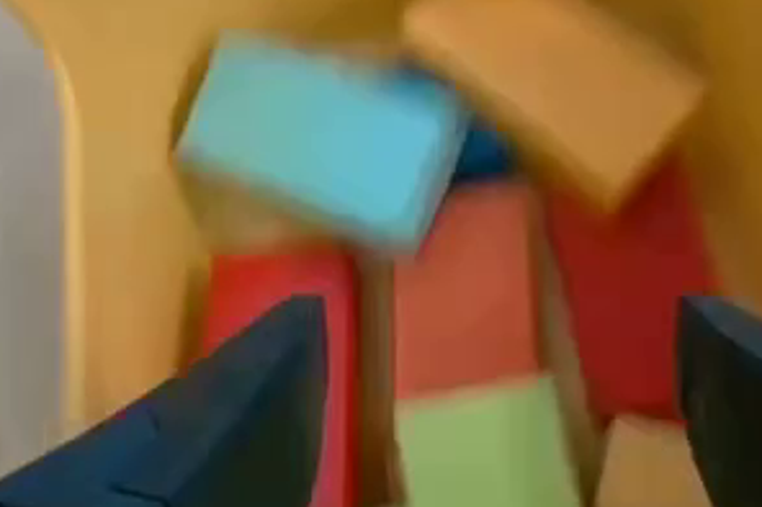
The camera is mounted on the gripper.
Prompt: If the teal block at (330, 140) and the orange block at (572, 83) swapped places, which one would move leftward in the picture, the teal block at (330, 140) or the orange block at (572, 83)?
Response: the orange block

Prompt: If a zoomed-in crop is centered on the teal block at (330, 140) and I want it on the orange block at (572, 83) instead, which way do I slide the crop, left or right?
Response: right

